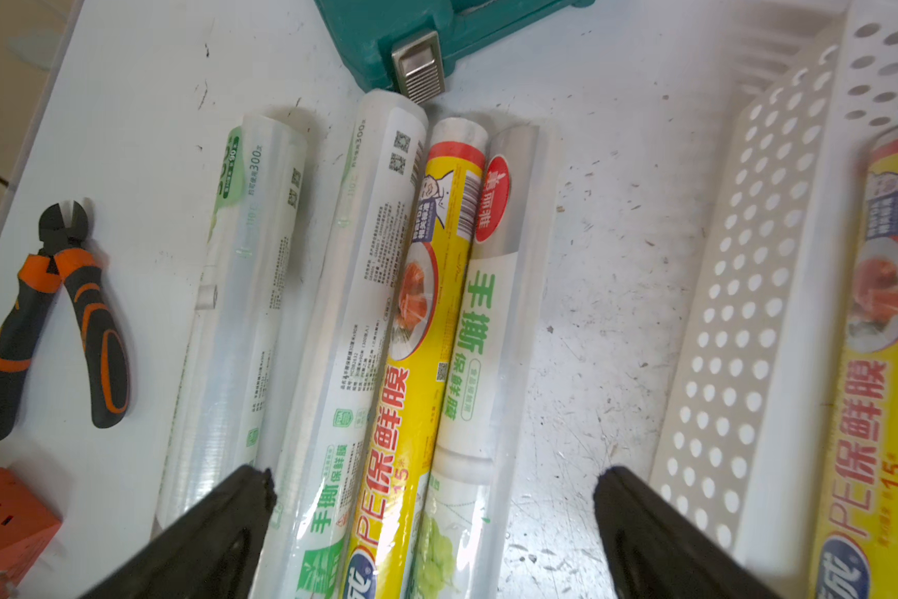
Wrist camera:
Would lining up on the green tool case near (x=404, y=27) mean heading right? No.
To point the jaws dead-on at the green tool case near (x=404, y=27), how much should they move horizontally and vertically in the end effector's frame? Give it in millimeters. Left by 17 mm, then up by 125 mm.
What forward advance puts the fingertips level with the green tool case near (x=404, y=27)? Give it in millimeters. 194 mm.
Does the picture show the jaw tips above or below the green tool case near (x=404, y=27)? Below.
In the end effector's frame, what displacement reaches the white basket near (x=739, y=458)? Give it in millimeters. Right by 142 mm, then down by 51 mm, then forward by 47 mm.
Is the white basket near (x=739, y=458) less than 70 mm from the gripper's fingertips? No.
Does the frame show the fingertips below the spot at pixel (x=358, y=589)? No.
